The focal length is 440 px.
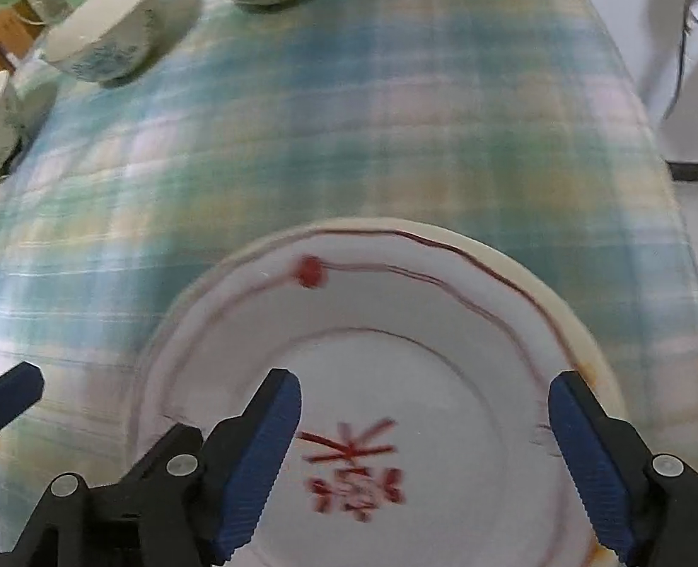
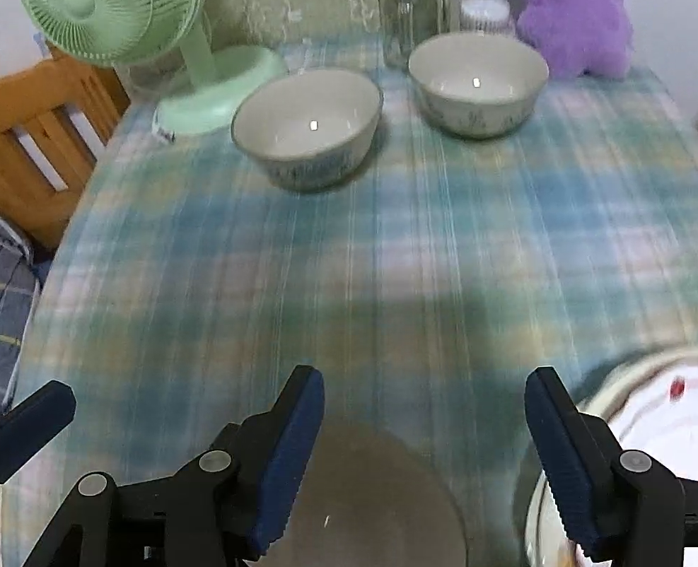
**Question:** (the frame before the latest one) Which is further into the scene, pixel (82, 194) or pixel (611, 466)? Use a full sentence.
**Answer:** Of pixel (82, 194) and pixel (611, 466), the one farther from the camera is pixel (82, 194).

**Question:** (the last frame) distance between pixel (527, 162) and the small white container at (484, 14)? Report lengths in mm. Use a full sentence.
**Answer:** From pixel (527, 162) to the small white container at (484, 14) it is 180 millimeters.

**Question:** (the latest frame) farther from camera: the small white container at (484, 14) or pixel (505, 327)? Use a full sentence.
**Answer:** Between the small white container at (484, 14) and pixel (505, 327), the one lying at greater depth is the small white container at (484, 14).

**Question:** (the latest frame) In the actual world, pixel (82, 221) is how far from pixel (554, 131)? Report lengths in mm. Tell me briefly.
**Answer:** The 3D distance between pixel (82, 221) and pixel (554, 131) comes to 499 millimeters.

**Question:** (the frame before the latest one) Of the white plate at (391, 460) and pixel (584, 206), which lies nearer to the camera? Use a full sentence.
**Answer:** The white plate at (391, 460) and pixel (584, 206) differ in depth, and the closer of them is the white plate at (391, 460).

